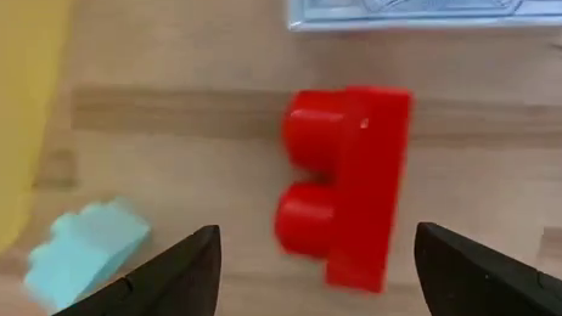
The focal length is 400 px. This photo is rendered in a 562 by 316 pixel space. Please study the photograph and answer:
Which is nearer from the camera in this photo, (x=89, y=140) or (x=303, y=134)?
(x=303, y=134)

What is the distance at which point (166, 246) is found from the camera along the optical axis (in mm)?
166

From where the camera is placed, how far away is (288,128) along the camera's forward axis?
137 mm

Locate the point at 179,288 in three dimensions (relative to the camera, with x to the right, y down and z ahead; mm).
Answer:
(-19, 25, 74)

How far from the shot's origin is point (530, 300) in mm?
63

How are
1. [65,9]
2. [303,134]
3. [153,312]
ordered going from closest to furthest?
[153,312]
[303,134]
[65,9]

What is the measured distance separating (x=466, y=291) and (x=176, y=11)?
0.132m

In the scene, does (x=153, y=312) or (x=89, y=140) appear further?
(x=89, y=140)

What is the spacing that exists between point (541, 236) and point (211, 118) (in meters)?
0.131

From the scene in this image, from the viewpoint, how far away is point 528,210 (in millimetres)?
141

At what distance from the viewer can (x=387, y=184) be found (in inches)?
5.11

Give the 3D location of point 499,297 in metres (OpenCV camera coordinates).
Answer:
(0.040, 0.025, 0.070)

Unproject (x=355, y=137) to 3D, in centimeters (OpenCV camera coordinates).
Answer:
(2.4, -0.6, 13.0)

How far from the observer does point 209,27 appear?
0.149m

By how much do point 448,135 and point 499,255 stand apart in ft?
0.226

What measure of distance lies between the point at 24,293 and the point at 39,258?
0.050 meters

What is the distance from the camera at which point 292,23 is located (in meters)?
0.133

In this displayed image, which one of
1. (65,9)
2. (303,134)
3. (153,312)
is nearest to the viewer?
(153,312)

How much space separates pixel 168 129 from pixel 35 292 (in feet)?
0.260

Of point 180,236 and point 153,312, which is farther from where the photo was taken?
point 180,236

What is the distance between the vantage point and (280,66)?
147 mm

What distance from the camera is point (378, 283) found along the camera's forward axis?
0.437ft

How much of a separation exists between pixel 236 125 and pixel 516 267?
0.106 metres
